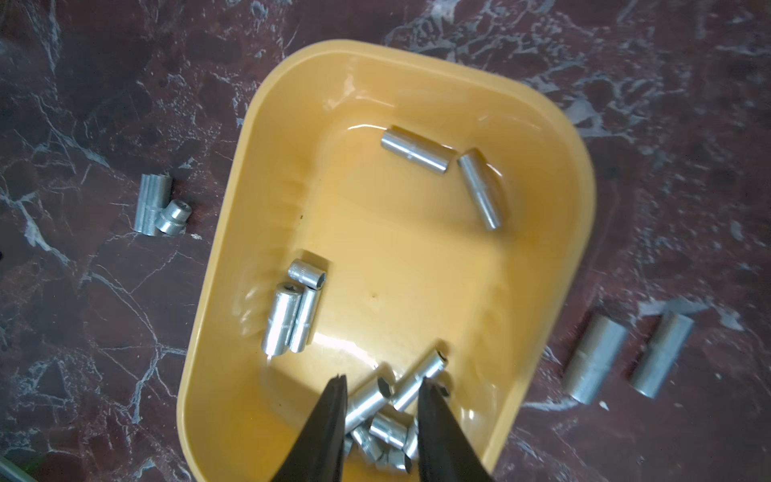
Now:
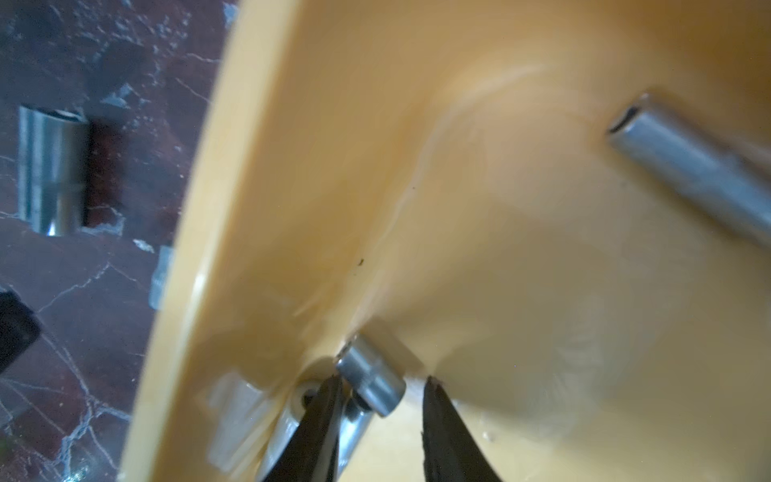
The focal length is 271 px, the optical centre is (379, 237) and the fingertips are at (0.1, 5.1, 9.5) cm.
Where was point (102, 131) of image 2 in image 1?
[178, 181]
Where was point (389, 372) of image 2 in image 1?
[312, 267]
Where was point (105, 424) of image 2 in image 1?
[167, 362]
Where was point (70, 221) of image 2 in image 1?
[158, 229]
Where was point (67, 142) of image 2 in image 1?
[161, 189]
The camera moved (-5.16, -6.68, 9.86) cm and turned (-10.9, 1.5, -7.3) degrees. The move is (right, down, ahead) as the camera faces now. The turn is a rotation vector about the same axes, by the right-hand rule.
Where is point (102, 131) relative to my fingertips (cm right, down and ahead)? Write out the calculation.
Same point in image 1: (178, 181)
Lens distortion: small
With the camera's turn undone = (178, 181) rotated by (10.9, -1.5, 7.3) degrees = (165, 94)
Disparity in x = 165 - 102 = 63 px
Pixels from centre = 165 - 379 = -214 px
Depth = (focal length · move right - pixels from centre · move ahead) / disparity = (271 · (-5.16) - (-214) · 9.86) / 63 = (-1398.36 - (-2110.04)) / 63 = 711.68 / 63 = 11.3 cm
Right of the camera ≈ -11.6 cm
Down from the camera ≈ -4.1 cm
From the fingertips = (right, down, depth) - fingertips = (-11.6, -4.1, 11.3) - (0.1, 5.1, 9.5) = (-11.7, -9.2, 1.8) cm
Between the fingers? no
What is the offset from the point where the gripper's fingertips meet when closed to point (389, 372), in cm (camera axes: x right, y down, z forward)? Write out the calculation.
Same point in image 1: (312, 267)
Lens distortion: small
With the camera's turn undone = (312, 267) rotated by (10.9, -1.5, 7.3) degrees = (304, 206)
Disparity in y = 206 - 372 = -166 px
Pixels from centre = 206 - 237 = -31 px
Depth = (focal length · move down - pixels from centre · move ahead) / disparity = (271 · (-6.68) - (-31) · 9.86) / (-166) = (-1810.28 - (-305.66)) / (-166) = -1504.62 / (-166) = 9.1 cm
Right of the camera ≈ 0.3 cm
Down from the camera ≈ 4.2 cm
From the fingertips = (right, down, depth) - fingertips = (0.3, 4.2, 9.1) - (0.1, 5.1, 9.5) = (0.2, -0.9, -0.4) cm
Between the fingers? yes
